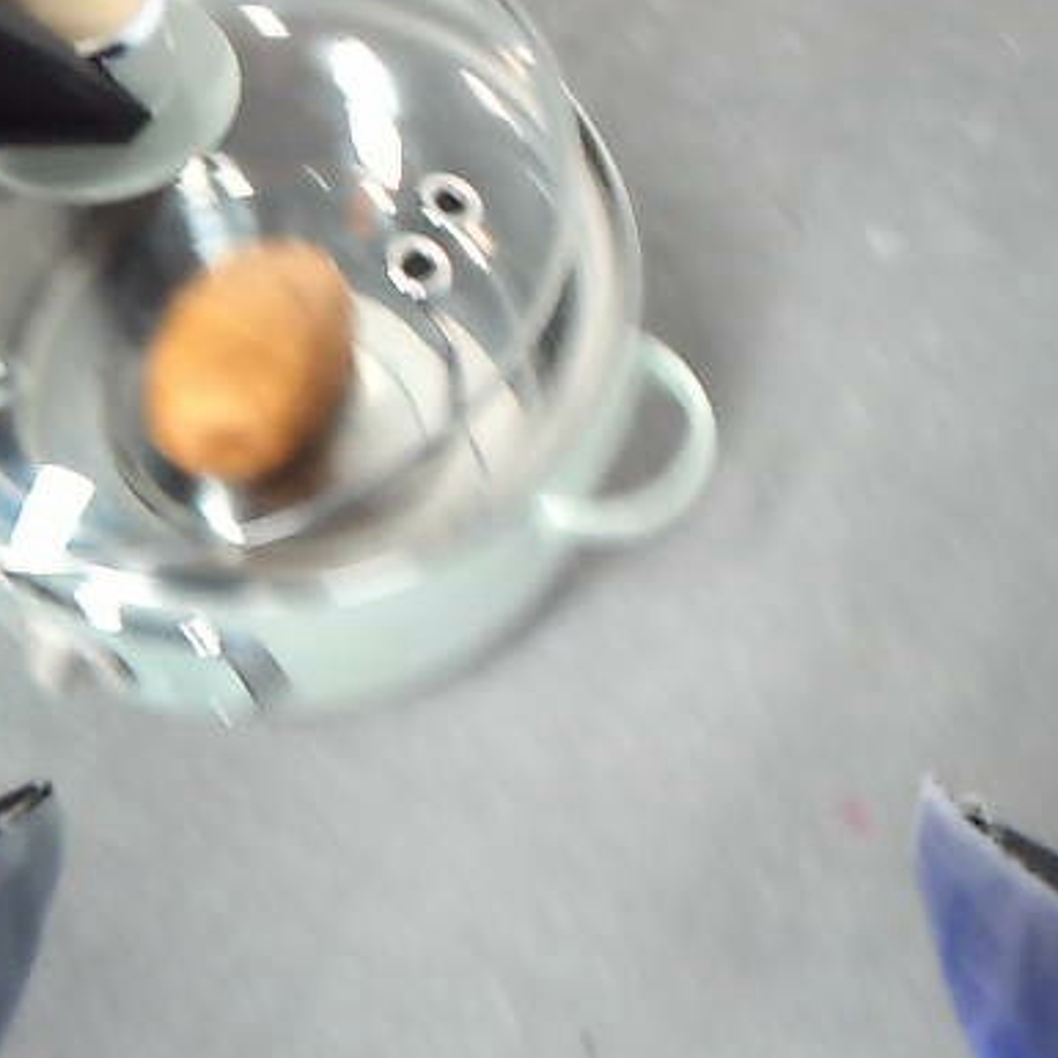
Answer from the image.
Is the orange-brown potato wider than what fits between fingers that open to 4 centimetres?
Yep.
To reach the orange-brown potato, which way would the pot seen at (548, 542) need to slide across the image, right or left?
left
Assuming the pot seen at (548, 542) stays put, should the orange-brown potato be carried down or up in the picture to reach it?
down
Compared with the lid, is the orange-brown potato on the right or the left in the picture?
left
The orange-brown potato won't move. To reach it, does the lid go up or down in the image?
down
